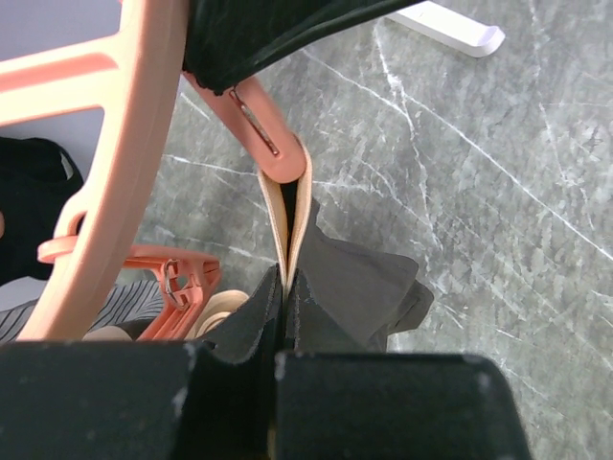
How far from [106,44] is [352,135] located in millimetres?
411

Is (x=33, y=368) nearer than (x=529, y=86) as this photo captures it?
Yes

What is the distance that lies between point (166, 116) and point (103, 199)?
0.022m

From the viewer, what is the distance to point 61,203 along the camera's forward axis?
36.0cm

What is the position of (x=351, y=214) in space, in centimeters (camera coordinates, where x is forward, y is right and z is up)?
(44.8, 5.6, 2.2)

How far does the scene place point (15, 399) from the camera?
1.21 inches

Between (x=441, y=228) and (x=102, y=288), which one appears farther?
(x=441, y=228)

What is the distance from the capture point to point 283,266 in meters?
0.133

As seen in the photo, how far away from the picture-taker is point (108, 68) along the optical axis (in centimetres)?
7.5

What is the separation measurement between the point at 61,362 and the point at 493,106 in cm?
49.3

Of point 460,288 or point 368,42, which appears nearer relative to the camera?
point 460,288

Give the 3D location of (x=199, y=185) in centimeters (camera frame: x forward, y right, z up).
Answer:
(49.7, -14.0, 6.2)

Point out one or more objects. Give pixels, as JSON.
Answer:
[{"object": "beige waistband", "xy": [301, 203]}]

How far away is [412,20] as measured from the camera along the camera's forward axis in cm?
45.5

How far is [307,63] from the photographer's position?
0.492 meters

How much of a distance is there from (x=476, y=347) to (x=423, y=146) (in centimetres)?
23.3

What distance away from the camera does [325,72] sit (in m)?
0.485

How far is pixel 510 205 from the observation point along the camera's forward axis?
413mm
